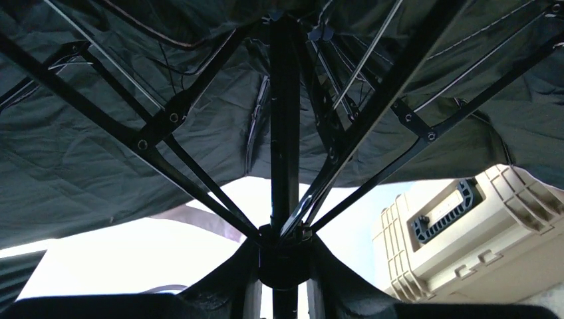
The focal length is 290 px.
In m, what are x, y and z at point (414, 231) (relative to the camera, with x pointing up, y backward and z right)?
(-0.128, -0.540, 0.238)

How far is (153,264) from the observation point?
720mm

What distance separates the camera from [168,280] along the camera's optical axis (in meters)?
0.718

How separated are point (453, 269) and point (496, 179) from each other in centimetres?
17.5

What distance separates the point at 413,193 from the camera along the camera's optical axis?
59.6 cm

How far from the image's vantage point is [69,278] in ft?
2.150

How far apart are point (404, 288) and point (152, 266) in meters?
0.586

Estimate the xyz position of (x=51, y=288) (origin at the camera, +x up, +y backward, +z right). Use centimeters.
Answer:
(-28.0, -63.9, -52.9)

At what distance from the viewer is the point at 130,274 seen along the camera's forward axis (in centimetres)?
69.3

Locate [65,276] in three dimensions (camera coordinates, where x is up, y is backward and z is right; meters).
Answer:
(-0.260, -0.655, -0.510)

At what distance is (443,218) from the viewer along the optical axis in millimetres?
494

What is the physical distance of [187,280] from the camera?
2.402 feet

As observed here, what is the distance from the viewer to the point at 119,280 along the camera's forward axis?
2.238ft

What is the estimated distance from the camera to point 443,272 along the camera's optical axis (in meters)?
0.510
